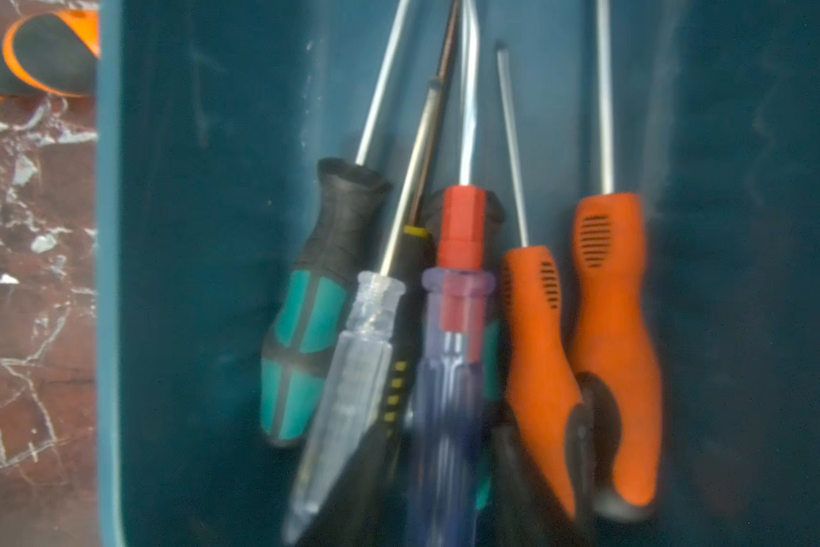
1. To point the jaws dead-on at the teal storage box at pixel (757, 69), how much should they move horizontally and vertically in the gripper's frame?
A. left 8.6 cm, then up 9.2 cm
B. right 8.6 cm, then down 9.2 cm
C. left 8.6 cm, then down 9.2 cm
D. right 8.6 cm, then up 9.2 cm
D. right 8.6 cm, then up 9.2 cm
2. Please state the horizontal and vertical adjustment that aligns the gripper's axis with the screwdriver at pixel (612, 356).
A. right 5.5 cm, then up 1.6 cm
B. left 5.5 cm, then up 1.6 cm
A. right 5.5 cm, then up 1.6 cm
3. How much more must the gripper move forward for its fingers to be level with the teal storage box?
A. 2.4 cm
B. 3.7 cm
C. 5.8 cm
B. 3.7 cm
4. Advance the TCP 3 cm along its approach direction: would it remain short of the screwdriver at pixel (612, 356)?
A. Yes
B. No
B. No
